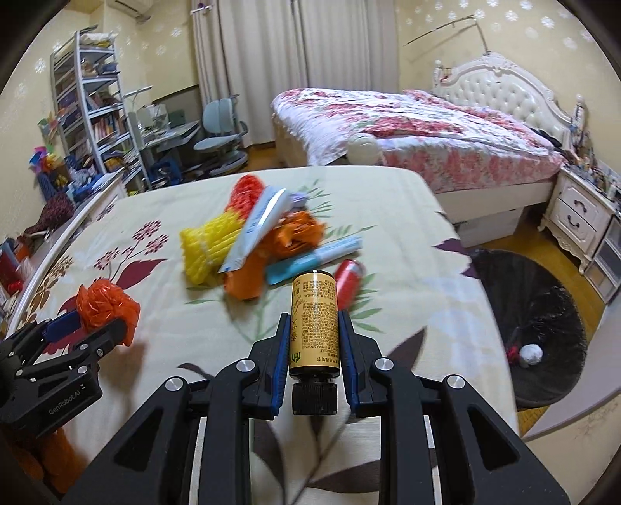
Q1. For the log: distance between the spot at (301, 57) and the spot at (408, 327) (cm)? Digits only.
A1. 299.1

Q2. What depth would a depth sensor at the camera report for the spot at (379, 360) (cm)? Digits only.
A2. 7.7

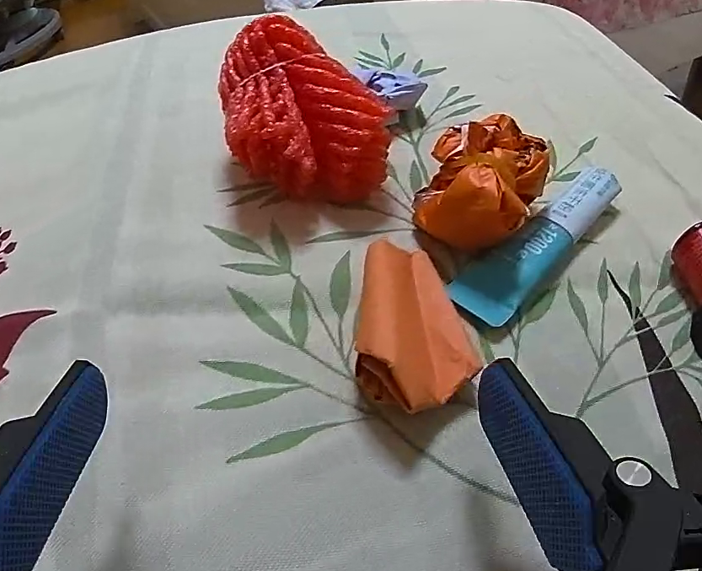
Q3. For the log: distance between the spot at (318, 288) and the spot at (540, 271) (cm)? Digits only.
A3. 7.6

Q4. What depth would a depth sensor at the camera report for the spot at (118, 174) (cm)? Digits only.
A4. 21.8

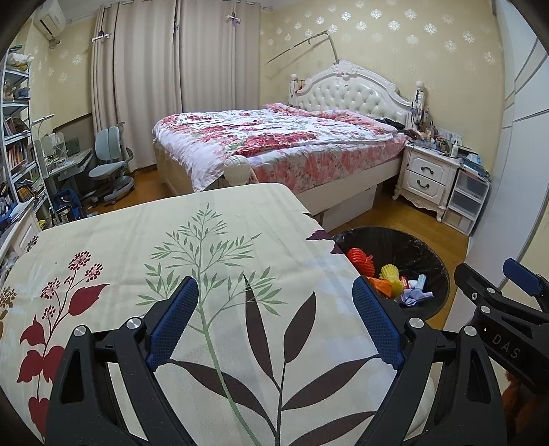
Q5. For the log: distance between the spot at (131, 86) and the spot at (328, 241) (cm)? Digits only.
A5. 299.4

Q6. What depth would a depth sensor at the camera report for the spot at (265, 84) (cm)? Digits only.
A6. 305.0

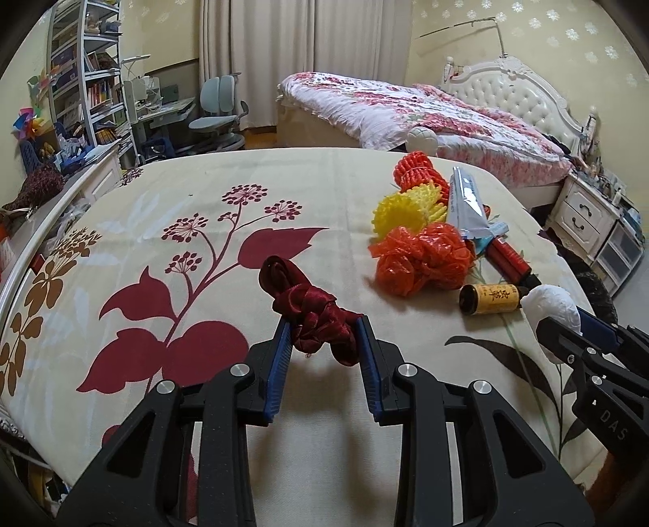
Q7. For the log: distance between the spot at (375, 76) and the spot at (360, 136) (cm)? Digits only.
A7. 266.4

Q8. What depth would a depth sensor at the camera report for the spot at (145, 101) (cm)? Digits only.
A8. 136.3

